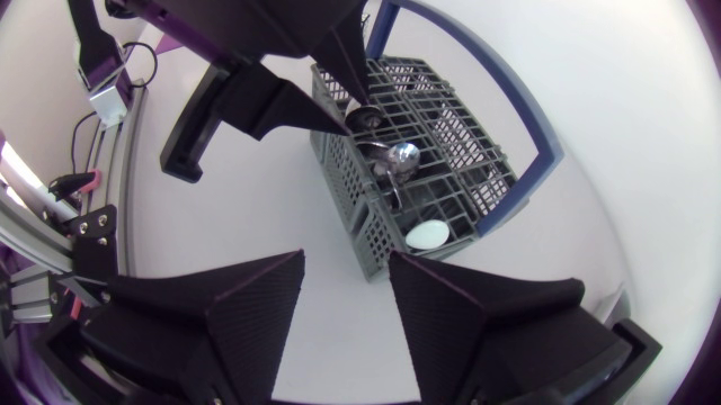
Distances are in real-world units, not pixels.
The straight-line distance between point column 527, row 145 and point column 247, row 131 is 53.3 cm.
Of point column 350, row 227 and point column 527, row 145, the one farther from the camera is point column 527, row 145.
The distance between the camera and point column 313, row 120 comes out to 13.8 cm.
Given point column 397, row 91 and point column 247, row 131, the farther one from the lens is point column 397, row 91.
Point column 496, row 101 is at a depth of 49.2 cm.
